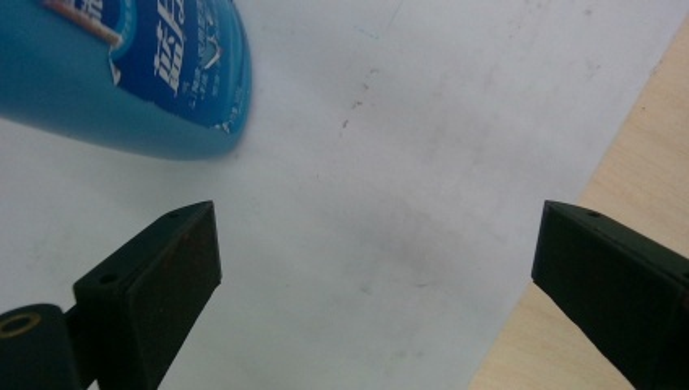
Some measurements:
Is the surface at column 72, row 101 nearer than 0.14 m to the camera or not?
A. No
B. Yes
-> B.
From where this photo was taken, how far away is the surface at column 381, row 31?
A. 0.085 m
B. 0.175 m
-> B.
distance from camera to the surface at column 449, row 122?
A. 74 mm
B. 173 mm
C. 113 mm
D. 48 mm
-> B.
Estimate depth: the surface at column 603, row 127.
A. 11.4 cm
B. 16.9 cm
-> B.
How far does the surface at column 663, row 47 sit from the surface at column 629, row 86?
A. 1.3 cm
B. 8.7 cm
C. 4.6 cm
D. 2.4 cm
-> D.
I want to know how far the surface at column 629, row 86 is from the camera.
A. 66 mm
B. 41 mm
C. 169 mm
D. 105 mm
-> C.
